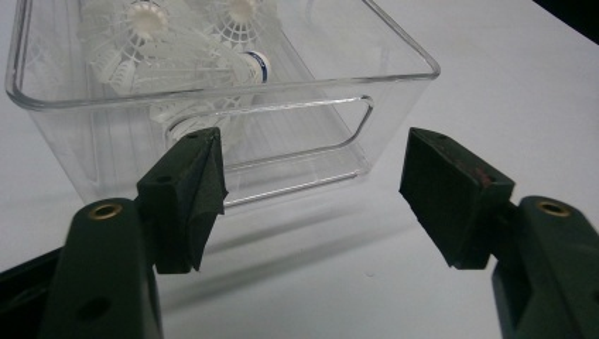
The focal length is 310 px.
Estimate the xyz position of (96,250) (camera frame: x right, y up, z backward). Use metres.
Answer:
(-0.039, -0.016, -0.059)

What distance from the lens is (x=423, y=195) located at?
99 millimetres

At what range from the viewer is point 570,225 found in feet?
0.218

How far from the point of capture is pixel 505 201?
7.7 centimetres

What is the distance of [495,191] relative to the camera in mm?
76

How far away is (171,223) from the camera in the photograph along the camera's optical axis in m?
0.077

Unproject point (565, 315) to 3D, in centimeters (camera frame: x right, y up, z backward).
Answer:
(4.3, -2.4, -4.9)

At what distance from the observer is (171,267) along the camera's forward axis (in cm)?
8.2

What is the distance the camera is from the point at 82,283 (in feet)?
0.172

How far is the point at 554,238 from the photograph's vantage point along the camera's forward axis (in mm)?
63

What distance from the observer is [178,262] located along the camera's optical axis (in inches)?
3.19
